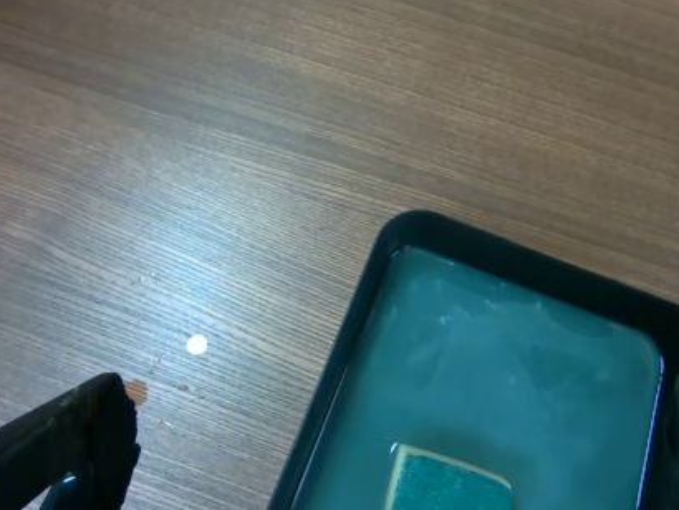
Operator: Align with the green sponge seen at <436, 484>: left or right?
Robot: Right.
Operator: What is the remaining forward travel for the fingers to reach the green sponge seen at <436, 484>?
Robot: 0.098 m.
